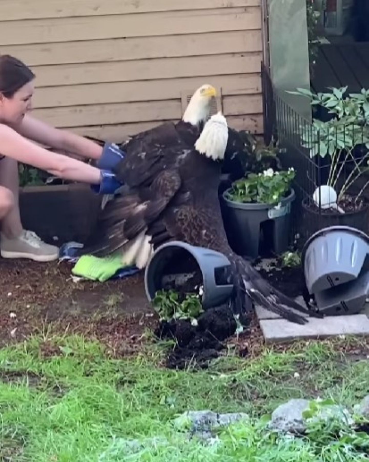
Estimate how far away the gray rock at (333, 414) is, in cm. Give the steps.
Edges: (305, 419), (353, 422)
Physical span ≈ 15.8 cm
Apparent span = √((353 - 305)² + (422 - 419)²) = 48 px
Focal length ≈ 850 px
Distance = focal length · physical span / apparent span = 850 · 15.8 / 48 = 279.8 cm
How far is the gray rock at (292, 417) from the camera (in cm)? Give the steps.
Edges: (272, 429), (309, 401)
Physical span ≈ 15.4 cm
Apparent span = √((309 - 272)² + (429 - 401)²) = 46 px
Distance = focal length · physical span / apparent span = 850 · 15.4 / 46 = 284.6 cm
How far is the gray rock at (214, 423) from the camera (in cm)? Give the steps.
Edges: (173, 419), (248, 419)
Physical span ≈ 25.9 cm
Apparent span = 248 - 173 = 75 px
Distance = focal length · physical span / apparent span = 850 · 25.9 / 75 = 293.5 cm
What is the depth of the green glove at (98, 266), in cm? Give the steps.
Edges: (72, 268), (125, 266)
Physical span ≈ 30.7 cm
Apparent span = √((125 - 72)² + (268 - 266)²) = 53 px
Distance = focal length · physical span / apparent span = 850 · 30.7 / 53 = 492.4 cm
